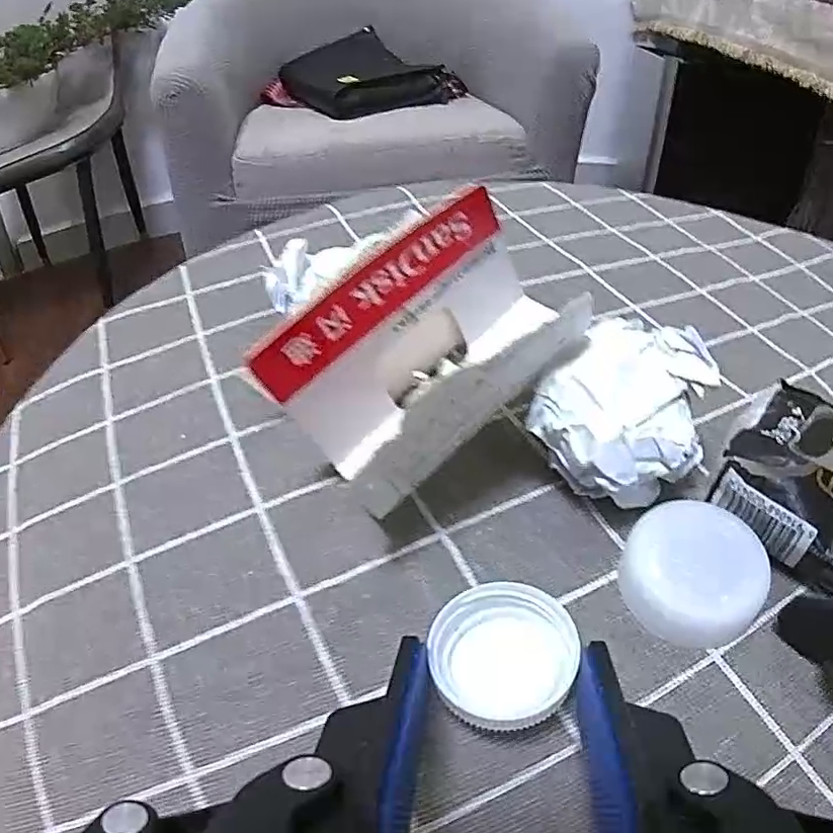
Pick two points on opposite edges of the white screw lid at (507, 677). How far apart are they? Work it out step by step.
Real size ≈ 3.2 cm
Opposite edges: (497, 581), (514, 731)
Size in the image = √((514 − 497)² + (731 − 581)²) = 151 px
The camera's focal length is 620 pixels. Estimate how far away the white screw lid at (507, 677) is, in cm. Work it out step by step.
Depth = focal length × real size ÷ size in the image = 620 × 3.2 ÷ 151 = 13.1 cm
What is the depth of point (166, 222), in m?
1.327
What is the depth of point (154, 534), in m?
0.155
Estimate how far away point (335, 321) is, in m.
0.142
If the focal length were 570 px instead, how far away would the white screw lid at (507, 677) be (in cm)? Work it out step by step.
Depth = focal length × real size ÷ size in the image = 570 × 3.2 ÷ 151 = 12.1 cm
